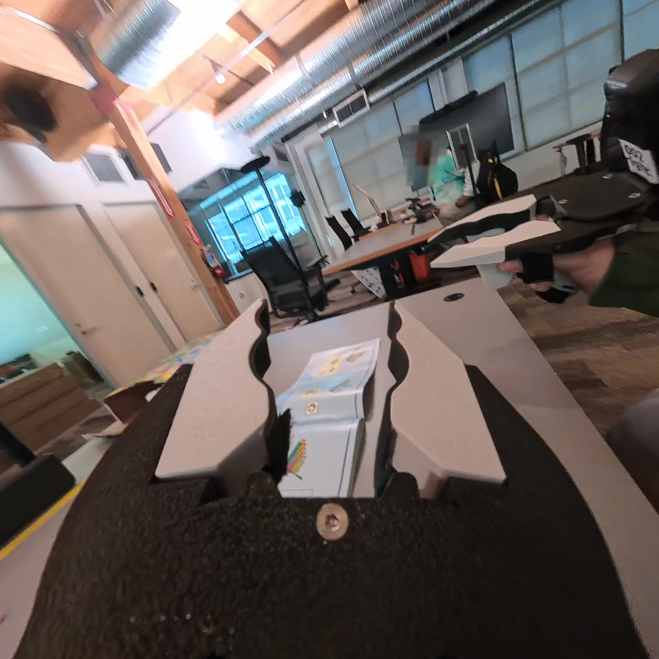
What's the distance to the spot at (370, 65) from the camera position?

Along the camera's viewing axis, the spot at (370, 65) is 4.13 m out.

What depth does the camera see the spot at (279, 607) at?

The camera sees the spot at (279, 607) at a depth of 0.04 m.

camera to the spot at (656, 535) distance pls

Judging by eye, the spot at (656, 535) is 0.13 m from the camera.

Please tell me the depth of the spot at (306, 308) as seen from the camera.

The spot at (306, 308) appears at a camera distance of 2.30 m.

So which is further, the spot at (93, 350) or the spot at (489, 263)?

Between the spot at (93, 350) and the spot at (489, 263), the object deeper in the scene is the spot at (93, 350).

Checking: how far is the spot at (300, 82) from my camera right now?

The spot at (300, 82) appears at a camera distance of 3.90 m.

